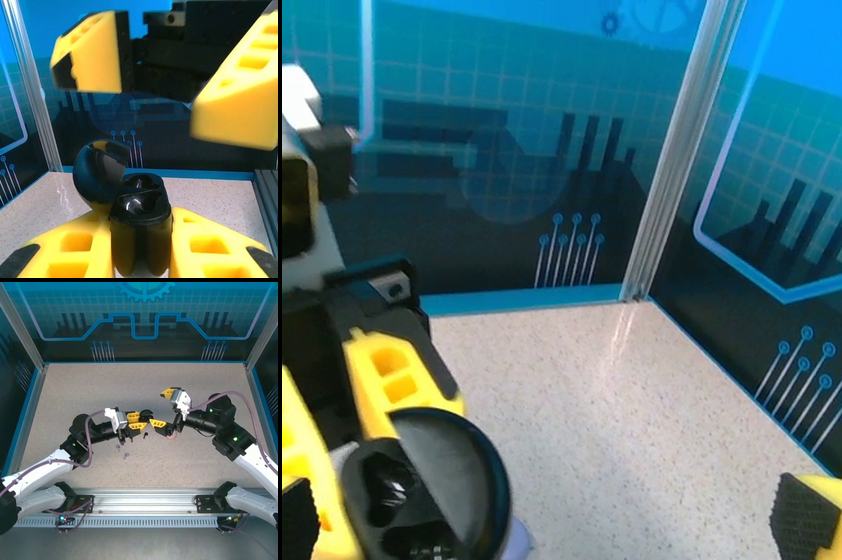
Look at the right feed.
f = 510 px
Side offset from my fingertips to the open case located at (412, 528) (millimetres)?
left by 31
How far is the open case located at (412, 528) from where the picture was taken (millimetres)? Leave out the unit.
121
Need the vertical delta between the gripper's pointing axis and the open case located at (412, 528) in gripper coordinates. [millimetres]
down by 28
